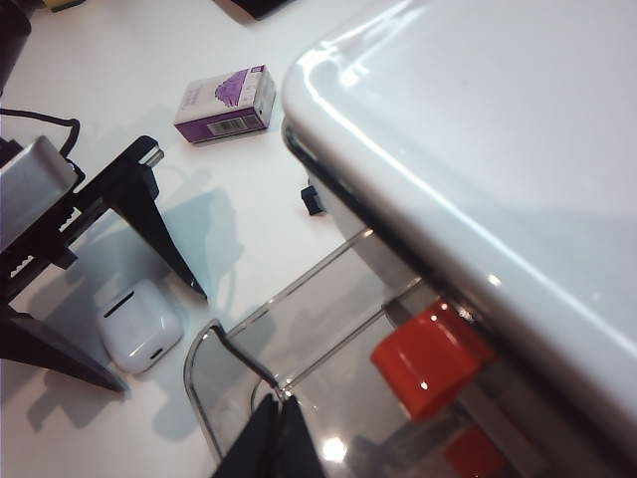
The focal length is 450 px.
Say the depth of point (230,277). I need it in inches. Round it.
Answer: 11 in
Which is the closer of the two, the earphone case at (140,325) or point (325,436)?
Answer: point (325,436)
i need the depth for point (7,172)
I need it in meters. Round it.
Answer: 0.17 m
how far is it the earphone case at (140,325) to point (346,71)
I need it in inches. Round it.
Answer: 8 in
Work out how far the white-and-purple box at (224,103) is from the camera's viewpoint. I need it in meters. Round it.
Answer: 0.36 m
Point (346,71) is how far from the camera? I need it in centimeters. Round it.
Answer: 10 cm
